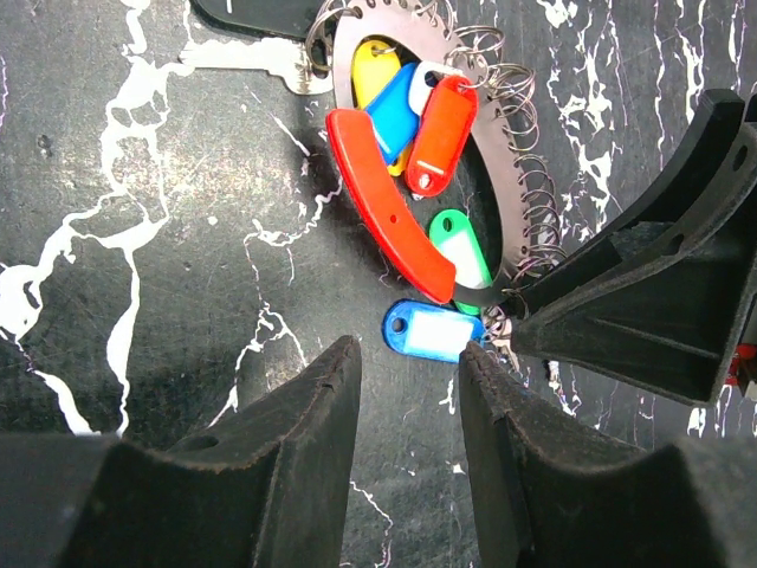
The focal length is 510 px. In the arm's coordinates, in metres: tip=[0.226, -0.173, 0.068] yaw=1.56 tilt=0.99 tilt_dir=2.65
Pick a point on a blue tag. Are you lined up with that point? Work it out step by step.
Blue tag: pixel (394, 118)
Spot straight below the gripper: (327, 330)
Error right in the picture ~ 0.022 m
Error up in the picture ~ 0.079 m
Picture right, in the arm's axes = (cos(yaw), sin(yaw)) = (cos(1.56), sin(1.56)) = (0.011, 1.000)
Picture up, in the arm's axes = (-sin(yaw), cos(yaw)) = (-1.000, 0.011)
Move = error right * picture right + error up * picture up = 0.022 * (0.011, 1.000) + 0.079 * (-1.000, 0.011) = (-0.079, 0.023) m
Goal = tip + move = (0.226, -0.173) + (-0.079, 0.023) = (0.147, -0.150) m
Length of the move = sqrt((-0.079)**2 + 0.023**2) = 0.082 m
Lined up (within 0.02 m)? 0.082 >= 0.02, so no
